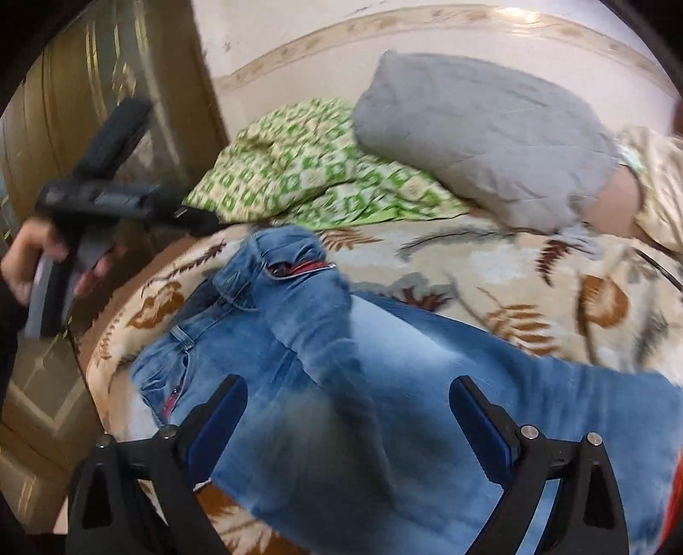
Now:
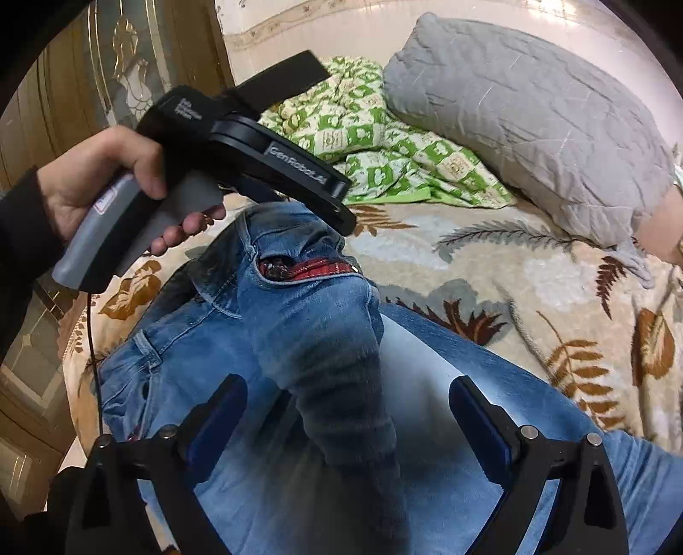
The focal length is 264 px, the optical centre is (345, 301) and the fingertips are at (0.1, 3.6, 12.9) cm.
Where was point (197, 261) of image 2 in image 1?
[219, 274]
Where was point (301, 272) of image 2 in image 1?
[298, 269]
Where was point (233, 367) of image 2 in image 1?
[251, 344]
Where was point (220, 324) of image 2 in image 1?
[240, 316]
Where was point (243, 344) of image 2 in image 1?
[259, 327]
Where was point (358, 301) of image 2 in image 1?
[339, 286]
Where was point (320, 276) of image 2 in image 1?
[311, 270]
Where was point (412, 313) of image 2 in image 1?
[376, 295]
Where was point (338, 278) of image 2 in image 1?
[324, 270]
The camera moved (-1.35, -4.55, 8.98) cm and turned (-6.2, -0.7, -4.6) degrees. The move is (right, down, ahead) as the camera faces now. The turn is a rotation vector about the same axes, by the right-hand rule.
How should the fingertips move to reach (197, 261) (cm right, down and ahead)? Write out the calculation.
Same point in image 1: (219, 274)
Lens distortion: too large to triangulate
Estimated depth ≈ 24.5 cm
Right of the camera ≈ -15.6 cm
Down from the camera ≈ -4.2 cm
Offset = (right, down, depth) - fingertips = (-15.6, -4.2, 24.5) - (0.1, 3.6, 12.9) = (-15.7, -7.8, 11.6) cm
Would closing now pinch that exact spot? no
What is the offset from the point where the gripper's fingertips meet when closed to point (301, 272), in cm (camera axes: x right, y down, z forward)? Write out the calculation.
Same point in image 1: (298, 269)
Lens distortion: small
Without the rotation = (298, 269) rotated by (6.2, 0.7, 4.6) degrees = (304, 236)
Disparity in y = 236 - 272 = -36 px
Pixels from centre = 236 - 301 = -65 px
Depth = (focal length × move down - pixels from centre × move ahead) / disparity = (264 × (-4.55) - (-65) × 8.98) / (-36) = (-1201.2 - (-583.7)) / (-36) = -617.5 / (-36) = 17.2 cm
Right of the camera = (x - centre x) × depth / focal length = (301 - 345) × 17.2 / 264 = -2.9 cm
Down from the camera = (y - centre y) × depth / focal length = (272 - 301) × 17.2 / 264 = -1.9 cm
Offset = (right, down, depth) - fingertips = (-2.9, -1.9, 17.2) - (0.1, 3.6, 12.9) = (-3.0, -5.5, 4.3) cm
Would closing now pinch that exact spot? no
